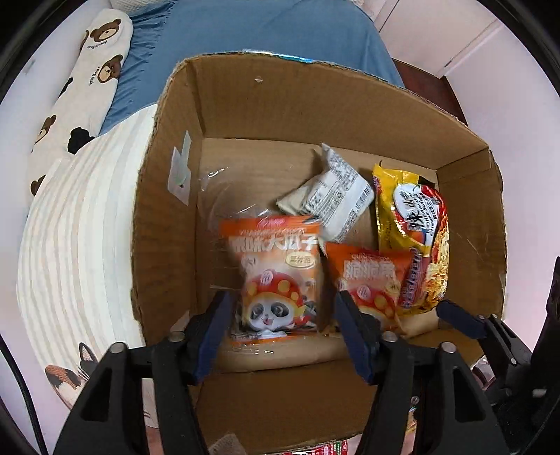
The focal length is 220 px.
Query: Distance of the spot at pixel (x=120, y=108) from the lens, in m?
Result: 0.515 m
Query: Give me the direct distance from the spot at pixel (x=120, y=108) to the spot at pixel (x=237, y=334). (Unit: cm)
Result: 86.6 cm
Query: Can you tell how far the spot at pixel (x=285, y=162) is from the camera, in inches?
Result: 8.1 in
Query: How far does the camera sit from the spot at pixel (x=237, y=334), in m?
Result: 0.166 m
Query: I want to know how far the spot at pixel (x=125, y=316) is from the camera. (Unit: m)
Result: 0.170 m
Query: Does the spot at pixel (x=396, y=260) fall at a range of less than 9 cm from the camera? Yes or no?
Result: no
